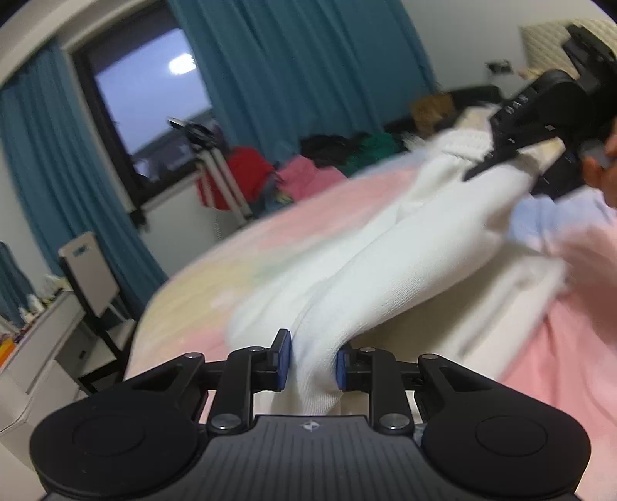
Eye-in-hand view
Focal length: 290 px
estimated depth of the spot at x=365, y=191 ... 0.66 m.
distance between the spot at x=172, y=182 and the spot at x=210, y=193 ... 0.38 m.
the spot at x=381, y=122 depth ... 1.69 m.
more distant of the spot at x=159, y=214 / the spot at x=124, y=297 ... The spot at x=159, y=214.
lens-to-spot at x=210, y=193 distance ... 1.44 m.
the spot at x=288, y=199 / the spot at x=124, y=297 distance ... 1.02 m.
the spot at x=172, y=182 depth value ... 1.60 m.
